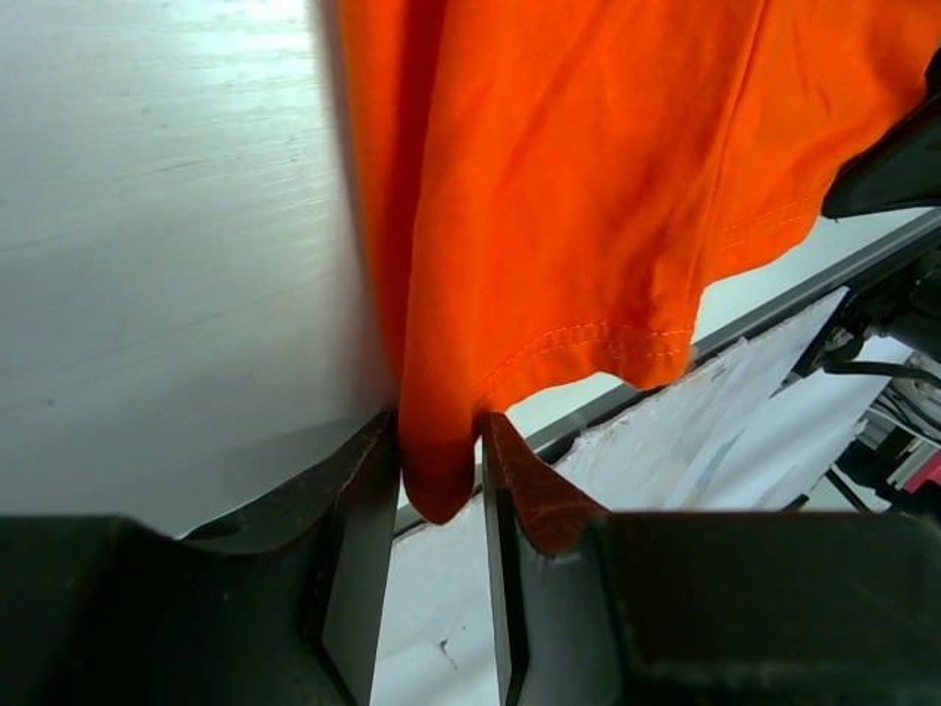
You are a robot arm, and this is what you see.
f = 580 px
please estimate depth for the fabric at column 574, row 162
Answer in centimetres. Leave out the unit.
12.5
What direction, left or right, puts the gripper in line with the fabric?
right
